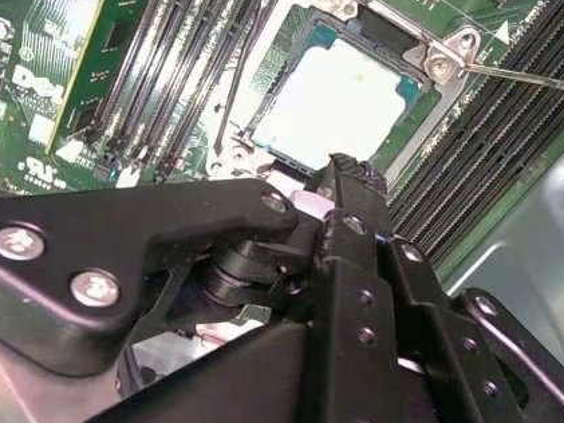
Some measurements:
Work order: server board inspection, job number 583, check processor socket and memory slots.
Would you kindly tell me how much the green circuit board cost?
Sorry, the photo can't show its price.

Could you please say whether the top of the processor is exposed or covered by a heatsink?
The top of the processor is exposed, with no heatsink on it.

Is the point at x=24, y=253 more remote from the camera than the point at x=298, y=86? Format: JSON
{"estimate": false}

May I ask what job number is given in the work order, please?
Job number 583.

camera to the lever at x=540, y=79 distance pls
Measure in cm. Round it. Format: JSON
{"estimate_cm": 19}

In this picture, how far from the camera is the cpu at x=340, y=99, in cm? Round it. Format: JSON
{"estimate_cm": 20}

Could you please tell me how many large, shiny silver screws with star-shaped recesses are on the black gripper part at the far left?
There are two large silver screws there.

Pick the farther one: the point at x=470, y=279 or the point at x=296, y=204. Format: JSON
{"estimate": "point at x=470, y=279"}

